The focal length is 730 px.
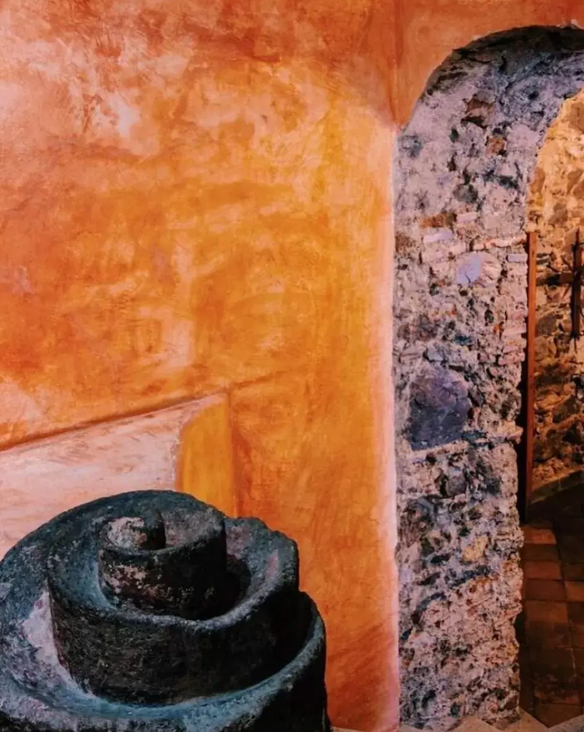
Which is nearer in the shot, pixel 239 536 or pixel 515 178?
pixel 239 536

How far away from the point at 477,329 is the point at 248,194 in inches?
52.5

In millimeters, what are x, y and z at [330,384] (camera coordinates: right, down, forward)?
(155, 73, 2903)

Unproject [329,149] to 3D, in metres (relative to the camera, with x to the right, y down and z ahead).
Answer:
(0.14, -0.82, 2.76)

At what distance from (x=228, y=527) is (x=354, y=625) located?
1850 millimetres

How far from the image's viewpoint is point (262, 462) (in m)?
2.71

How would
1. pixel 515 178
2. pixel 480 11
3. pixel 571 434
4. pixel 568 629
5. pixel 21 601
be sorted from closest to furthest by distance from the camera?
1. pixel 21 601
2. pixel 480 11
3. pixel 515 178
4. pixel 568 629
5. pixel 571 434

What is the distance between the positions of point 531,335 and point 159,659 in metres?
5.24

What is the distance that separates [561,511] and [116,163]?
5.26 metres

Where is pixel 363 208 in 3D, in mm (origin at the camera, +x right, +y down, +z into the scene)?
(287, -630, 2912)

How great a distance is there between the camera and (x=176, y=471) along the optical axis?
2.38 meters

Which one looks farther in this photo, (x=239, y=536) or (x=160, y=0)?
(x=160, y=0)

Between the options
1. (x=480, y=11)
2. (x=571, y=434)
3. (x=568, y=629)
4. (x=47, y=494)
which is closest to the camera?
(x=47, y=494)

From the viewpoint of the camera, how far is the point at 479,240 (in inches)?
128

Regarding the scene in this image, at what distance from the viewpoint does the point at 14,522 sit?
6.92 ft

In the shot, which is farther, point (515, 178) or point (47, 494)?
point (515, 178)

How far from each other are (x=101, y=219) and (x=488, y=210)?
1.80 meters

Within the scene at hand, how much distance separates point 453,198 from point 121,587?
2401 mm

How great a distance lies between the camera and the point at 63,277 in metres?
2.16

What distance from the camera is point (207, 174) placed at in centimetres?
243

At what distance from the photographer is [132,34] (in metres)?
2.20

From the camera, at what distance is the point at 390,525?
3233mm

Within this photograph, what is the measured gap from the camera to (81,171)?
2.15 meters
